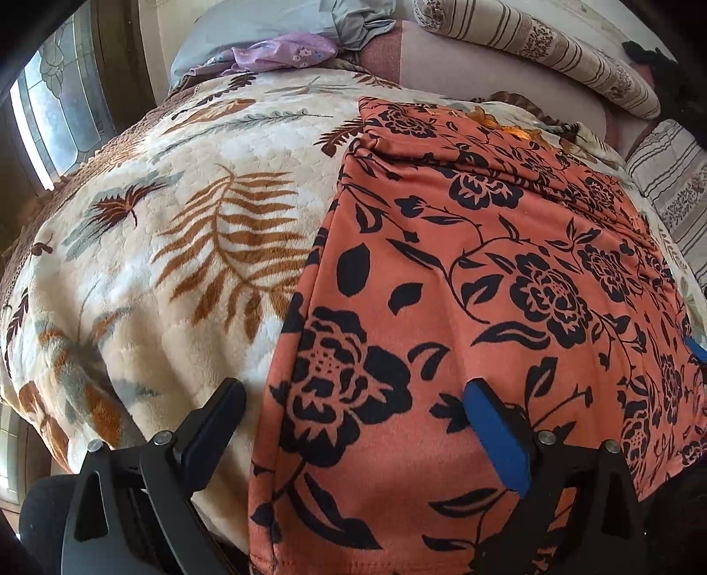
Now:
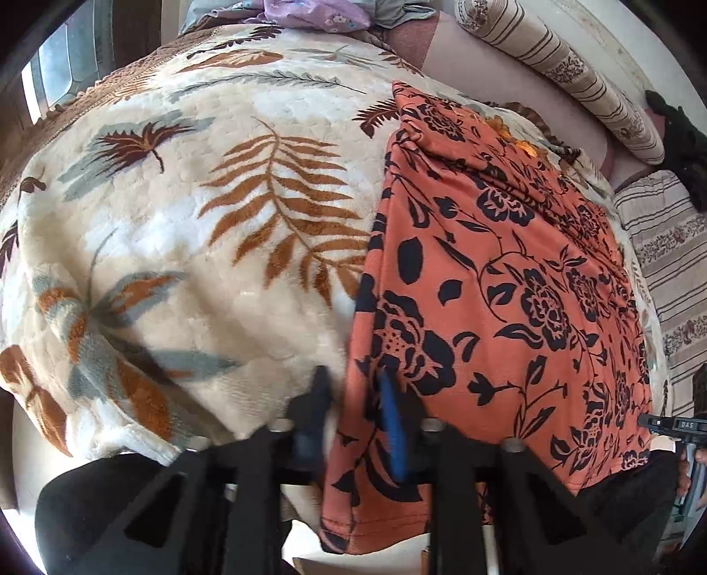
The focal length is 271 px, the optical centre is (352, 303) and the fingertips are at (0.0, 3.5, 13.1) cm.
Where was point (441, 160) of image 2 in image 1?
[409, 161]
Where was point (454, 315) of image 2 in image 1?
[410, 324]
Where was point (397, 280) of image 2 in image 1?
[333, 294]
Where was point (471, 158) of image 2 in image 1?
[441, 150]
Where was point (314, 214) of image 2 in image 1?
[254, 243]
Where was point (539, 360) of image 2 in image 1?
[545, 363]
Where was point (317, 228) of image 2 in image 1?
[256, 256]
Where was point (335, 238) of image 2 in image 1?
[272, 262]
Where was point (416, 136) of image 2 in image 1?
[372, 142]
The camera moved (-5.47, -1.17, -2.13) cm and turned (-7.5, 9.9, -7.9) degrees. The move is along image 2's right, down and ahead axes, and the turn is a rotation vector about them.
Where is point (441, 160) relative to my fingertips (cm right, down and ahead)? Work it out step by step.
In image 1: (409, 161)
Lens distortion: too large to triangulate
Depth by eye ≈ 21.1 cm
Right of the camera ≈ 8.0 cm
Down from the camera ≈ -12.9 cm
From the fingertips = (right, down, depth) − fingertips = (8.0, -12.9, 21.1) − (0.0, 3.5, 13.1) = (8.0, -16.4, 8.0) cm
Between the fingers? no
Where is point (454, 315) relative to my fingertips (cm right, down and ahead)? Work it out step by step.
In image 1: (410, 324)
Lens distortion: small
With the camera's turn undone = (410, 324) rotated by (7.5, -9.9, 7.9) degrees = (361, 293)
Shift in x = 361 − 454 = -93 px
Pixels from centre = 361 − 352 = 9 px
Depth = (focal length × move right − pixels from centre × move ahead) / shift = (271 × (-5.47) − 9 × (-2.13)) / (-93) = (-1482.37 − (-19.17)) / (-93) = -1463.2 / (-93) = 15.7 cm
Right of the camera ≈ 6.2 cm
Down from the camera ≈ 0.7 cm
From the fingertips = (right, down, depth) − fingertips = (6.2, 0.7, 15.7) − (0.0, 3.5, 13.1) = (6.2, -2.8, 2.6) cm
Between the fingers? no
